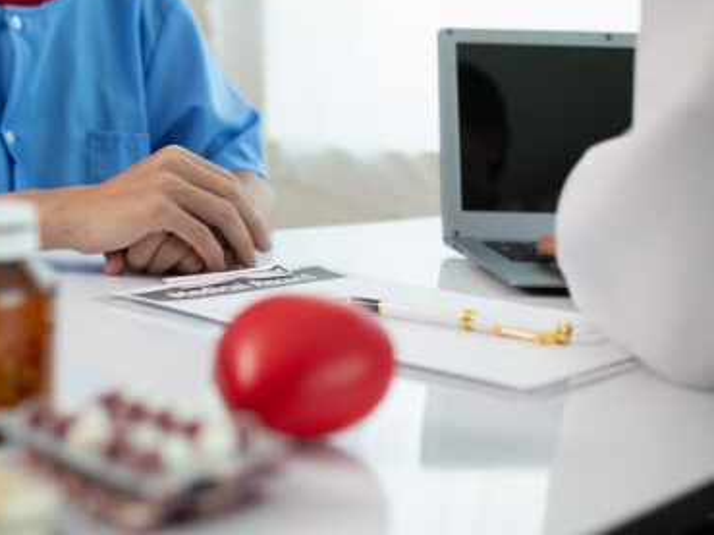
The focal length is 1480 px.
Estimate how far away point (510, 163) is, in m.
1.25
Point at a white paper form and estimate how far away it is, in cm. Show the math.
Pixel: (423, 337)
Edges: (118, 294), (628, 364)
Size in the image = sqrt((628 - 118)^2 + (364 - 294)^2) = 515 px
Real size: about 27.5 cm
Depth = focal length * real size / size in the image = 1480 * 27.5 / 515 = 79.0 cm
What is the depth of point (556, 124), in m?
1.26
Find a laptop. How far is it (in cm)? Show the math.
Pixel: (521, 136)
Edges: (479, 263), (556, 31)
Size in the image = sqrt((556 - 479)^2 + (263 - 31)^2) = 244 px
Real size: about 20.8 cm
Depth = focal length * real size / size in the image = 1480 * 20.8 / 244 = 126.2 cm
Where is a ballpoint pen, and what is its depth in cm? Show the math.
Pixel: (471, 321)
Edges: (346, 302), (570, 337)
Size in the image = sqrt((570 - 346)^2 + (337 - 302)^2) = 227 px
Real size: about 12.6 cm
Depth = focal length * real size / size in the image = 1480 * 12.6 / 227 = 82.1 cm
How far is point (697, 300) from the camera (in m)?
0.72
